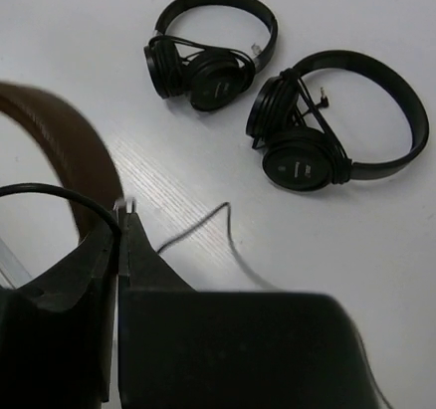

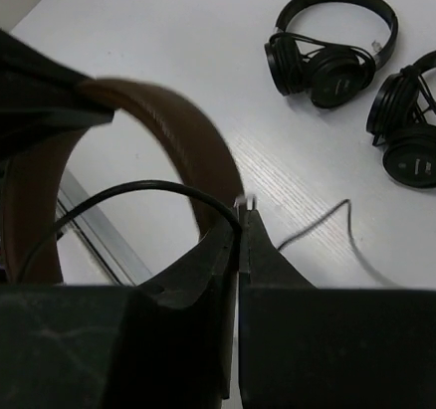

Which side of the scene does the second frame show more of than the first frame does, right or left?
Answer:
left
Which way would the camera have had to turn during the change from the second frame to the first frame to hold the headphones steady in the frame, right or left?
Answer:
left
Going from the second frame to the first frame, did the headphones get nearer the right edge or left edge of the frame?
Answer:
left edge
